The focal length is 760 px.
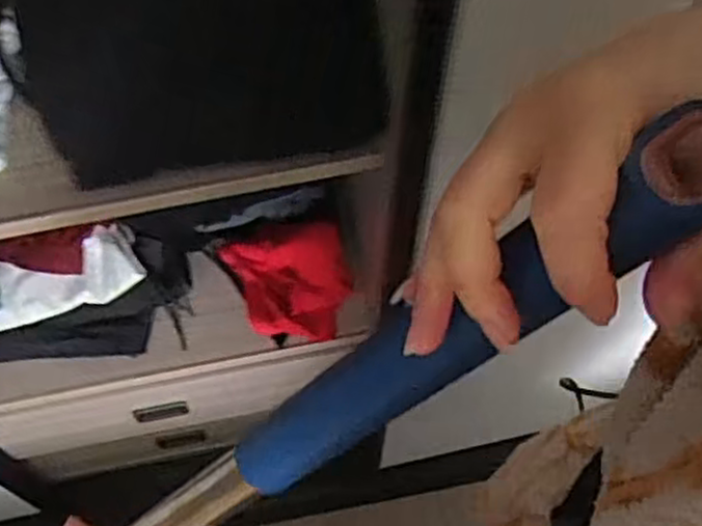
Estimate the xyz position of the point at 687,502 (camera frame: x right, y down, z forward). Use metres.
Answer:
(0.101, 0.073, 0.237)

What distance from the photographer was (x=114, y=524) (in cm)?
129.1

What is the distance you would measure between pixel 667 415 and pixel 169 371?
2.520 feet

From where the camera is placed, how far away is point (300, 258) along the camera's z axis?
99.5cm

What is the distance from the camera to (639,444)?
1.049 ft

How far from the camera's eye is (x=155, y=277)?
1.00 m

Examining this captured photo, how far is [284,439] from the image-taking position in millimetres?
326

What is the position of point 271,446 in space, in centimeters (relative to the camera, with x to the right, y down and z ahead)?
(-3.6, 8.1, 33.1)

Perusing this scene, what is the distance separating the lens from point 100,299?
3.161 ft

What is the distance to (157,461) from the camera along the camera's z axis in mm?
1245

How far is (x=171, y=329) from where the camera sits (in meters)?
1.00

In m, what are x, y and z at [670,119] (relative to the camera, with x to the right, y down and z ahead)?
(0.088, -0.040, 0.222)

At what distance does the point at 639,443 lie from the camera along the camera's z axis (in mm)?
320
